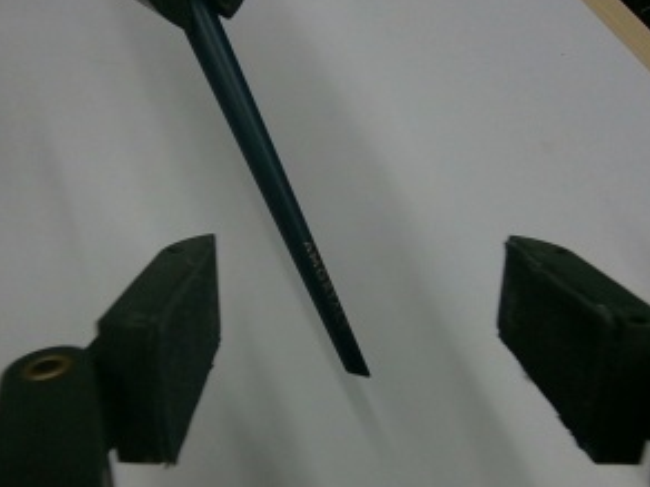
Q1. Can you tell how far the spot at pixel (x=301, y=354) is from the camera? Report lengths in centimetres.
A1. 16.4 cm

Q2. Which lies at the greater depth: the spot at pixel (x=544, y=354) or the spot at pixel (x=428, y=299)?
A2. the spot at pixel (x=428, y=299)

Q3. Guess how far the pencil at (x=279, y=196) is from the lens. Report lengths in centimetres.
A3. 10.9 cm

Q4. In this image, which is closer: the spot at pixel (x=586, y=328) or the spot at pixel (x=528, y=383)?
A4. the spot at pixel (x=586, y=328)

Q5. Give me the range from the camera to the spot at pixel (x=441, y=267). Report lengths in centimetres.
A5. 19.9 cm

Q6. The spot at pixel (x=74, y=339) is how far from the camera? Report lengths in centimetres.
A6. 14.6 cm

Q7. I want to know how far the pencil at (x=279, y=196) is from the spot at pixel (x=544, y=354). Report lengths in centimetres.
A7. 6.2 cm

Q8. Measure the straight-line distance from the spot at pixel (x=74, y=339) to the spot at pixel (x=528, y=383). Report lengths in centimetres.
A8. 15.9 cm

